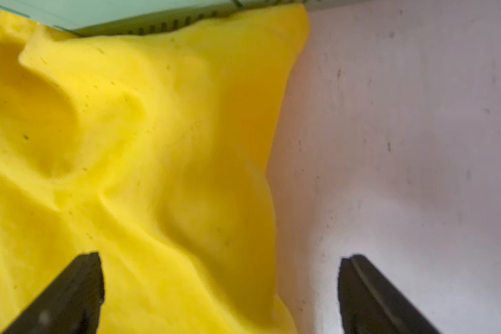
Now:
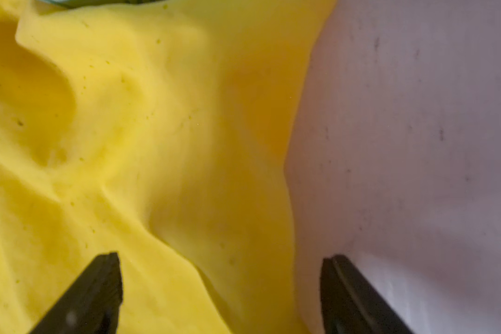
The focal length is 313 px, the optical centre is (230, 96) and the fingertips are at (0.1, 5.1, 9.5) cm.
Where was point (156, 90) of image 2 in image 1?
[160, 108]
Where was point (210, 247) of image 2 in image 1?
[206, 247]
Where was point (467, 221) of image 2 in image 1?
[412, 216]
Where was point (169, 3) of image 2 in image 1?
[174, 36]
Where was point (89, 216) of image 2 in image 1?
[87, 224]
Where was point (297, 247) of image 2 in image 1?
[277, 243]
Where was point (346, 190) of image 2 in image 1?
[316, 193]
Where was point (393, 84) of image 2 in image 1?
[352, 106]
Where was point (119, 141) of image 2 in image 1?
[120, 152]
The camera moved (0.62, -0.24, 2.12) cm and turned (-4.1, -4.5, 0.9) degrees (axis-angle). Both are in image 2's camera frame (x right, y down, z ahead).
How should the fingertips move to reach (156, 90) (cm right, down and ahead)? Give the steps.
In image 1: (160, 108)
Lens distortion: small
With the camera's turn undone = (160, 108) rotated by (4.1, 4.5, -0.9) degrees = (185, 86)
Parallax in x = 185 - 156 = 29 px
Pixels from centre = 185 - 230 = -45 px
Depth = (focal length * move right - pixels from centre * move ahead) / parallax = (313 * 0.62 - (-45) * 2.12) / 29 = (194.06 - (-95.4)) / 29 = 289.46 / 29 = 10.0 cm
Right of the camera = (x - centre x) * depth / focal length = (156 - 230) * 10.0 / 313 = -2.4 cm
Down from the camera = (y - centre y) * depth / focal length = (90 - 96) * 10.0 / 313 = -0.2 cm
From the fingertips = (right, down, depth) - fingertips = (-2.4, -0.2, 10.0) - (0.1, 5.1, 9.5) = (-2.5, -5.3, 0.5) cm
Would the fingertips close on that exact spot? no
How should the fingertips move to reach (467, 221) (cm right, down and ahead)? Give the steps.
In image 1: (412, 216)
Lens distortion: small
With the camera's turn undone = (412, 216) rotated by (4.1, 4.5, -0.9) degrees = (443, 193)
Parallax in y = 193 - 221 = -28 px
Pixels from centre = 193 - 96 = 97 px
Depth = (focal length * move down - pixels from centre * move ahead) / parallax = (313 * (-0.24) - 97 * 2.12) / (-28) = (-75.12 - 205.64) / (-28) = -280.76 / (-28) = 10.0 cm
Right of the camera: about 7.6 cm
Down from the camera: about 3.8 cm
From the fingertips = (right, down, depth) - fingertips = (7.6, 3.8, 10.0) - (0.1, 5.1, 9.5) = (7.5, -1.3, 0.5) cm
Would the fingertips close on that exact spot? no
